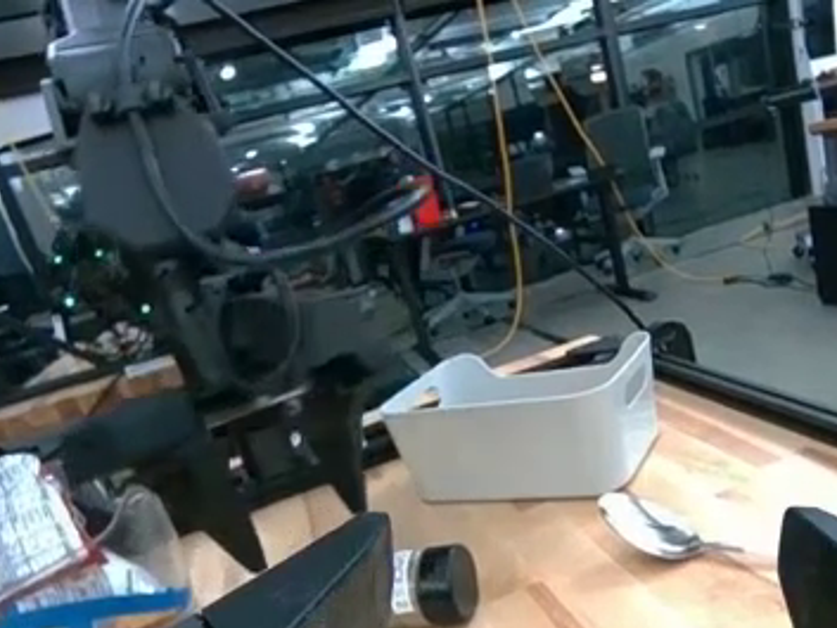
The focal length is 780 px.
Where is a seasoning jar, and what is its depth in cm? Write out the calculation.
Pixel: (435, 591)
Edges: (430, 547), (435, 623)
Apparent span = sqrt((435 - 430)^2 + (623 - 547)^2) = 76 px
True span: about 4.2 cm
Depth = focal length * true span / apparent span = 780 * 4.2 / 76 = 43.1 cm
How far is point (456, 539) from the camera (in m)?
0.546
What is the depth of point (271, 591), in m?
0.080
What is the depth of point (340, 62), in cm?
425.7
